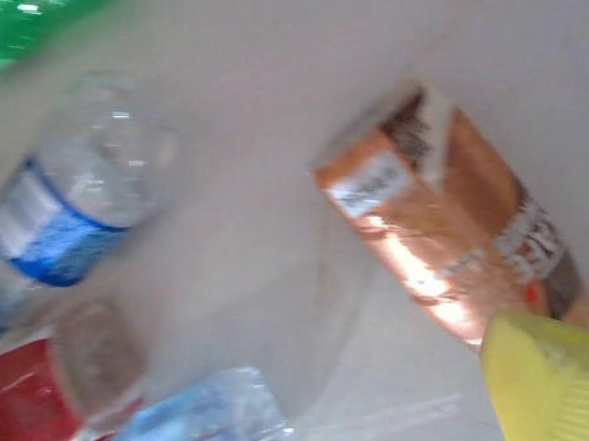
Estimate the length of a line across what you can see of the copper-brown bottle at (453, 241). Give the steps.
Actual size ~ 5.4 cm
Endpoints: (402, 284), (521, 185)
Apparent size = sqrt((521 - 402)**2 + (284 - 185)**2) = 155 px
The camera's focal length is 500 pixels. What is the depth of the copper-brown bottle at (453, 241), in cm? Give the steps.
Depth = focal length * actual size / apparent size = 500 * 5.4 / 155 = 17.4 cm
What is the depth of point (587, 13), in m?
0.203
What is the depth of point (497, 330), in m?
0.090
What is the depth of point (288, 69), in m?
0.234
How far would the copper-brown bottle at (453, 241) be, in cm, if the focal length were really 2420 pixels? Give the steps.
Depth = focal length * actual size / apparent size = 2420 * 5.4 / 155 = 84.3 cm
